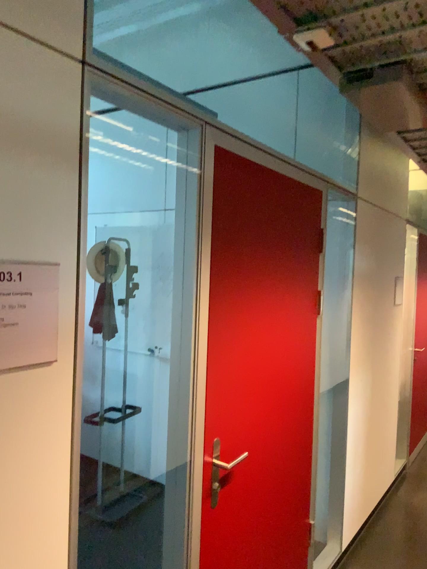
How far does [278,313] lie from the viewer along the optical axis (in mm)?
1906

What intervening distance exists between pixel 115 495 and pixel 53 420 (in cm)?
270

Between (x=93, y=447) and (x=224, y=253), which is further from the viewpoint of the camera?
(x=93, y=447)

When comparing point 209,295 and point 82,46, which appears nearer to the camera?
point 82,46

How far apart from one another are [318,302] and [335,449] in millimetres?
989

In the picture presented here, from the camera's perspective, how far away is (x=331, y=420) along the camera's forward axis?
9.08 ft

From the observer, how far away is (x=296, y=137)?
2.94 metres

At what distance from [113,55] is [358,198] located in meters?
2.11

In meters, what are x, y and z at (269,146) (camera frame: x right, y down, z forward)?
(0.36, -0.83, 2.97)

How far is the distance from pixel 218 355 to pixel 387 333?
2232 millimetres

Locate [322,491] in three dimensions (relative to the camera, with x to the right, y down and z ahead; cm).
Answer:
(64, 124, 276)

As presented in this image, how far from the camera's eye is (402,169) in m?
3.47

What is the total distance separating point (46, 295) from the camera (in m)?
1.01

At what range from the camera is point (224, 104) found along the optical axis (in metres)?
3.23

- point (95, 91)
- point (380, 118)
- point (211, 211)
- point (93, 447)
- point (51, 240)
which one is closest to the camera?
point (51, 240)

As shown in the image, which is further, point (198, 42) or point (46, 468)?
point (198, 42)

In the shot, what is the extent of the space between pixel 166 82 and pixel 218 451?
2.82 m

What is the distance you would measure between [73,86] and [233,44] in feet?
8.16

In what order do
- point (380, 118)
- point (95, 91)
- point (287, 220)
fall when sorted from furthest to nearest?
point (287, 220), point (380, 118), point (95, 91)

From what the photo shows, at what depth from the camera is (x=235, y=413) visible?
1.68 metres

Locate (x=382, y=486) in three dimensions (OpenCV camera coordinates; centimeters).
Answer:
(130, 160, 362)

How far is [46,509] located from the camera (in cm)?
102

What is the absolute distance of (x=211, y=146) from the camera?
1.50 meters
